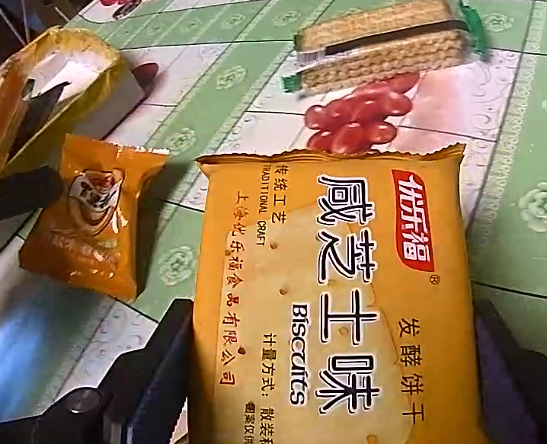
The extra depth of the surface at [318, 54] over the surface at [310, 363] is 13 cm.
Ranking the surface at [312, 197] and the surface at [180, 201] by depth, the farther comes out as the surface at [180, 201].
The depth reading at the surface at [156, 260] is 22 cm.
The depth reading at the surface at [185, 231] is 23 cm.
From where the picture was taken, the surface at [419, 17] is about 22 cm away.
